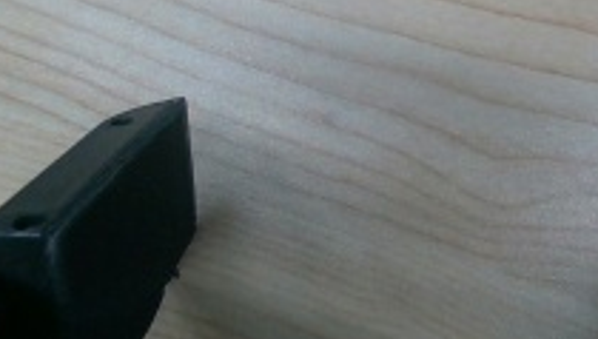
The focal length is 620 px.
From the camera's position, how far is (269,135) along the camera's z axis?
0.11 metres

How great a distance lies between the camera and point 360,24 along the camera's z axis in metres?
0.12

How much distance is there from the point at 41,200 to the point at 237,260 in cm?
4.1

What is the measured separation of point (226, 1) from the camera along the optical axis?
4.81 inches

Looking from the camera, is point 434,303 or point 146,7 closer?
point 434,303

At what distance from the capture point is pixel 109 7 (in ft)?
0.41

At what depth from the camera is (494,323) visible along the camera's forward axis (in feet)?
0.30

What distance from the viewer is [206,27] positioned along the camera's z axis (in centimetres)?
12.1

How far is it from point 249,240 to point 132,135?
3.2 cm

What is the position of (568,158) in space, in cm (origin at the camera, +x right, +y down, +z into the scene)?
(4.6, -0.2, 10.1)

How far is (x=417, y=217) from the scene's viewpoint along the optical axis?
0.10m

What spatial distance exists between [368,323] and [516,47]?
5.6cm

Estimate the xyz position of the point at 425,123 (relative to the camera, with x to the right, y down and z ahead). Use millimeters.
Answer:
(22, -8, 107)

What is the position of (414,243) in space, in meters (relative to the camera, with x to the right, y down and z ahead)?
(0.019, 0.012, 0.099)

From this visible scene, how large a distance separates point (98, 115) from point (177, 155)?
1.41 inches

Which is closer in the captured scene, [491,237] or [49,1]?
[491,237]

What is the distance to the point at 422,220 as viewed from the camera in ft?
0.33

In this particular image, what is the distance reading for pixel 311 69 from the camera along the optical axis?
11.4 centimetres

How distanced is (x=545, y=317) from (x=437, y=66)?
4.7cm

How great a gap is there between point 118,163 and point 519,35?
0.08m
